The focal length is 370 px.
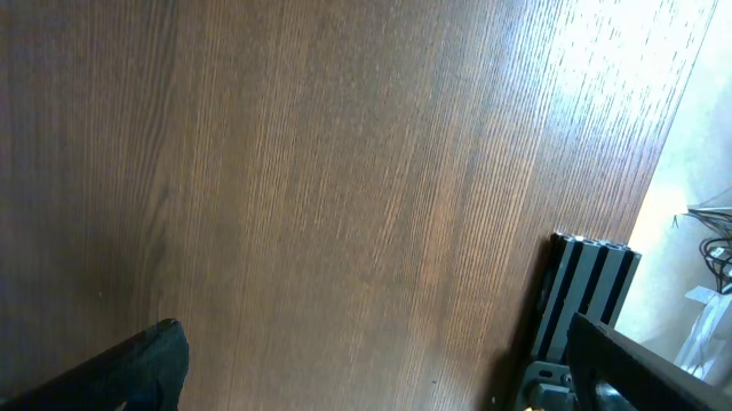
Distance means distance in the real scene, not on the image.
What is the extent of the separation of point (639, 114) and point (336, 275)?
10.65 inches

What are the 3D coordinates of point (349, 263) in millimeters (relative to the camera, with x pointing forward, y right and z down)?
(316, -11, 50)

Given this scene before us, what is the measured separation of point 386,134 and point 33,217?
12.34 inches

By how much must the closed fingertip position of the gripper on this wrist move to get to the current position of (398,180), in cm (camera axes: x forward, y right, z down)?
(20.5, 2.9, -5.4)

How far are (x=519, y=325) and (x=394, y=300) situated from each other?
0.368 feet

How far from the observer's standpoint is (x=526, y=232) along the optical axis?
0.30 metres

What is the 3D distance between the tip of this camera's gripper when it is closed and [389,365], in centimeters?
26.7

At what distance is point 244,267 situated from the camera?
32.2cm

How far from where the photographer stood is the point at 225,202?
0.31 metres

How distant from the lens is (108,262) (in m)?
0.33

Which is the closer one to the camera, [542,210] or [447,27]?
[447,27]

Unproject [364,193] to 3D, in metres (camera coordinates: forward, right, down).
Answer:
(0.303, 0.001, -0.009)

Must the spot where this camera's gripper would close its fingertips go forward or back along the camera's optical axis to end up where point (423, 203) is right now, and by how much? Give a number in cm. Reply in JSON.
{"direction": "forward", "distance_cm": 20.8}

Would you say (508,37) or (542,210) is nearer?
(508,37)

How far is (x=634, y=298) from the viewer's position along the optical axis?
311 mm

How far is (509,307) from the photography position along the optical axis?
1.045 feet

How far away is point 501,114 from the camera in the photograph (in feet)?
0.94

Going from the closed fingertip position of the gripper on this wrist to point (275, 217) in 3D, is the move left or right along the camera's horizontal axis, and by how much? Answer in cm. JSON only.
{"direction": "left", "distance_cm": 7.3}

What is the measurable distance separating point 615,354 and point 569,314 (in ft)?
0.85

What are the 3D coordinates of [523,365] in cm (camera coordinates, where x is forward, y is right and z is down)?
(31.1, 13.5, 13.7)

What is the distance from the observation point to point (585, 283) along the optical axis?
294 mm

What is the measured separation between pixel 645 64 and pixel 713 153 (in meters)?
0.09

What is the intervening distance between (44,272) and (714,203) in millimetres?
571

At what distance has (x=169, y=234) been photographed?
1.043ft

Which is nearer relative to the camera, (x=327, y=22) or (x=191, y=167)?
(x=327, y=22)
